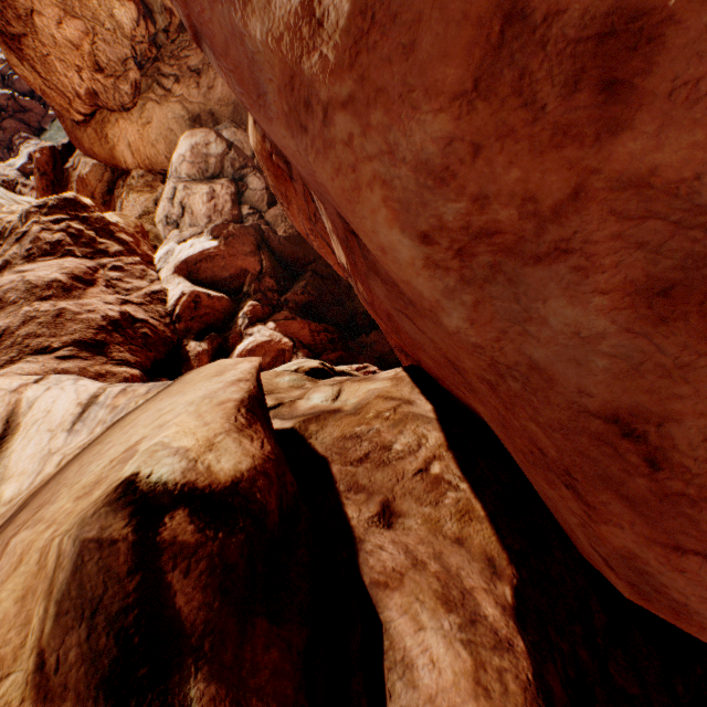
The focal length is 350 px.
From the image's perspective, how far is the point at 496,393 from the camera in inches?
167

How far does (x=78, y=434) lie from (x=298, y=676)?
4.99 metres

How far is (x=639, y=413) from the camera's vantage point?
287cm

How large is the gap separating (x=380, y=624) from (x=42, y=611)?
3264 mm

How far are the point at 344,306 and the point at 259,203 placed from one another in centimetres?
1411

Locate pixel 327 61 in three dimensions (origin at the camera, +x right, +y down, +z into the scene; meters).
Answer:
(-0.20, -2.20, 2.67)

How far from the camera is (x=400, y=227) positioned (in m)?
3.26

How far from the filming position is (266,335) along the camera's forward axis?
67.1ft

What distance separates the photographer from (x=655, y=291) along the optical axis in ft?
8.18

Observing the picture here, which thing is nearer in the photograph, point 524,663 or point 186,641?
point 186,641

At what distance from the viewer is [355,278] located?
23.5 ft

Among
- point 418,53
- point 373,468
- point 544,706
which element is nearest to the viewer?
point 418,53

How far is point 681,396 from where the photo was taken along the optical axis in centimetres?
266

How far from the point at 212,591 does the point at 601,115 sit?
168 inches

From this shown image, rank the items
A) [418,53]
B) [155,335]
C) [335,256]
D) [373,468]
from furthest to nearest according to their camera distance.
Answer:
[155,335]
[335,256]
[373,468]
[418,53]

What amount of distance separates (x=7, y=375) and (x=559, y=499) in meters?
20.1

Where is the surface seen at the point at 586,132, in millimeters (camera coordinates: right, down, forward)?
(1366, -1301, 2076)

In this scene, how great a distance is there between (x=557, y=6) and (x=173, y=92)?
41032mm

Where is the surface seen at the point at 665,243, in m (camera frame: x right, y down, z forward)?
(2.03, -0.72, 2.30)

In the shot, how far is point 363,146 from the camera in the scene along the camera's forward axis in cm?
290

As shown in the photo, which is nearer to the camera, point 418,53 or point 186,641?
point 418,53

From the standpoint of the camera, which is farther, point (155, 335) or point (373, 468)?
point (155, 335)

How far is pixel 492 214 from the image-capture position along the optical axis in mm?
2846
